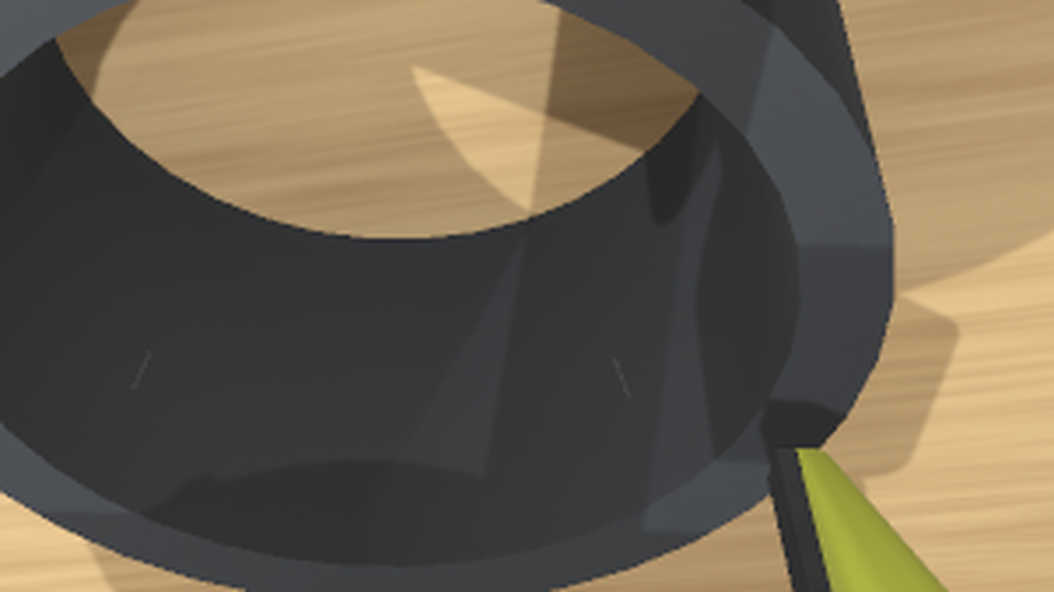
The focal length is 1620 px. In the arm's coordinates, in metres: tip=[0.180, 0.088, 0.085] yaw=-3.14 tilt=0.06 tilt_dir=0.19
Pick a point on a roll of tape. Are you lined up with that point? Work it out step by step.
Roll of tape: at (351, 352)
Going straight down, the gripper lands at: (297, 19)
Offset right in the image ≈ 0.007 m
Offset up in the image ≈ -0.034 m
Image right, in the arm's axes = (cos(yaw), sin(yaw)) = (cos(-3.14), sin(-3.14)) = (-1.000, -0.002)
Image up, in the arm's axes = (-sin(yaw), cos(yaw)) = (0.002, -1.000)
Move = offset right × image right + offset up × image up = 0.007 × (-1.000, -0.002) + (-0.034) × (0.002, -1.000) = (-0.007, 0.034) m
New position = tip + move = (0.180, 0.088) + (-0.007, 0.034) = (0.173, 0.122) m
Length of the move = √((-0.007)² + 0.034²) = 0.035 m
Lined up (within 0.02 m)? 0.035 ≥ 0.02, so no
